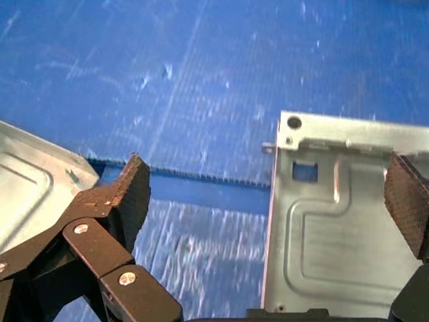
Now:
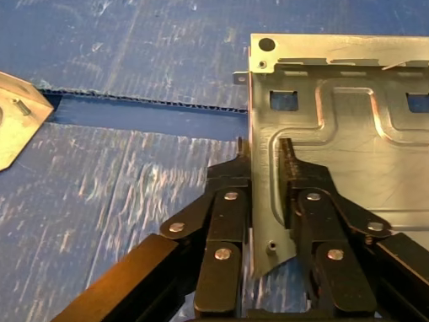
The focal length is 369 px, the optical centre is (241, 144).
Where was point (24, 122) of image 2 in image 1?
[73, 190]
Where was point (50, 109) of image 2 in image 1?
[96, 178]
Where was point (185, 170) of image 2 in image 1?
[219, 242]
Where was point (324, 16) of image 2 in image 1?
[343, 96]
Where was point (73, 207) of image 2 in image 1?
hidden
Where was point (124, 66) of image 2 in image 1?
[163, 138]
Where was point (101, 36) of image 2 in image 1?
[142, 109]
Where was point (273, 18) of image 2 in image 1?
[298, 96]
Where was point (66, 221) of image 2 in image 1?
hidden
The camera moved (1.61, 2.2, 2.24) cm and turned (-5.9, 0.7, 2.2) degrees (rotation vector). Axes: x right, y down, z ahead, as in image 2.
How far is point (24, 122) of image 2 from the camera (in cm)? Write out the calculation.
In image 1: (73, 190)
Lens distortion: small
With the camera's turn undone = (73, 190) rotated by (5.9, -0.7, -2.2) degrees = (70, 158)
Disparity in x = 70 - 24 = 46 px
Pixels from centre = 70 - 241 = -171 px
Depth = (focal length * move right - pixels from centre * move ahead) / disparity = (369 * 1.61 - (-171) * 2.24) / 46 = (594.09 - (-383.04)) / 46 = 977.13 / 46 = 21.2 cm
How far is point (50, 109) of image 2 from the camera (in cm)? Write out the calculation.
In image 1: (96, 178)
Lens distortion: small
With the camera's turn undone = (96, 178) rotated by (5.9, -0.7, -2.2) degrees = (92, 146)
Disparity in x = 92 - 50 = 42 px
Pixels from centre = 92 - 241 = -149 px
Depth = (focal length * move right - pixels from centre * move ahead) / disparity = (369 * 1.61 - (-149) * 2.24) / 42 = (594.09 - (-333.76)) / 42 = 927.85 / 42 = 22.1 cm
